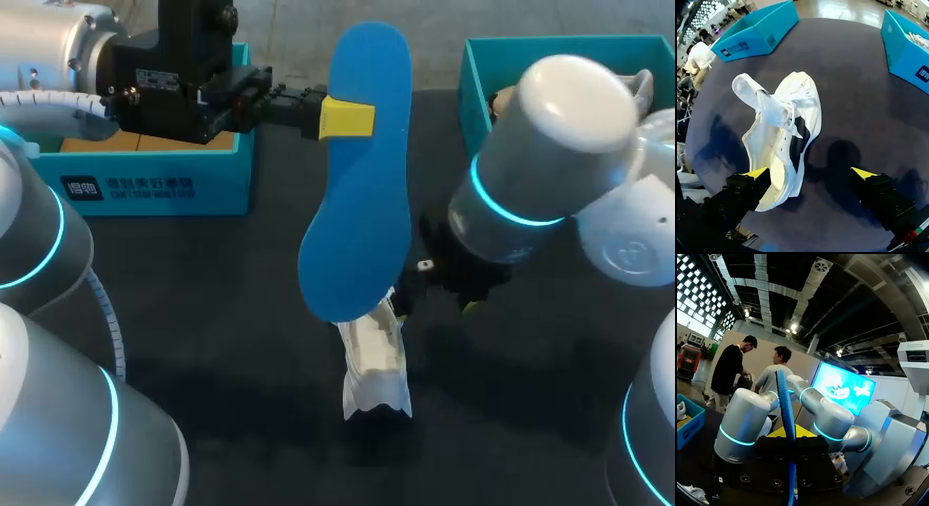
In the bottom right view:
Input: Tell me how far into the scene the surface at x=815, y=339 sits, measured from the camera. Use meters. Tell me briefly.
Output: The surface at x=815, y=339 sits about 6.29 m away.
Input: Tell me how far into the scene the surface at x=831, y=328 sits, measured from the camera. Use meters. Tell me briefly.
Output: The surface at x=831, y=328 sits about 5.25 m away.
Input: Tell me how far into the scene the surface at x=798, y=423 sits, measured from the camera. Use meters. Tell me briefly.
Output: The surface at x=798, y=423 sits about 2.24 m away.
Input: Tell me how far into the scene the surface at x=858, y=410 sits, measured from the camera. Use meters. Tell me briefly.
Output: The surface at x=858, y=410 sits about 1.65 m away.
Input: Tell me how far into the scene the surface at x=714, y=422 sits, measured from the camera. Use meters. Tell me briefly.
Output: The surface at x=714, y=422 sits about 0.64 m away.
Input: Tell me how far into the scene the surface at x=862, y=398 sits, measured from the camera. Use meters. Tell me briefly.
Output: The surface at x=862, y=398 sits about 1.65 m away.
